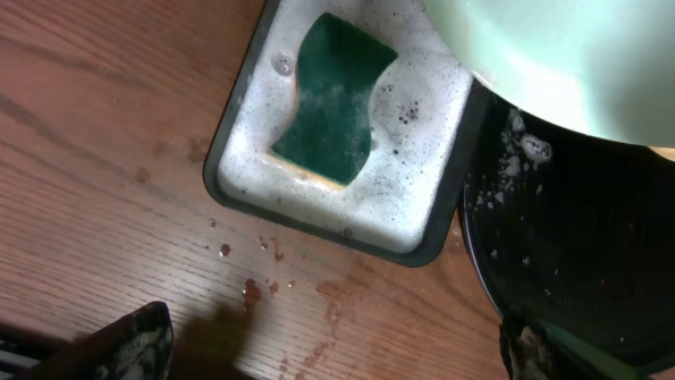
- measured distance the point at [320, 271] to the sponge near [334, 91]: 15 cm
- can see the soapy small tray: 1
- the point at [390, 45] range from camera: 30 cm
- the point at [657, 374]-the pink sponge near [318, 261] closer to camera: not found
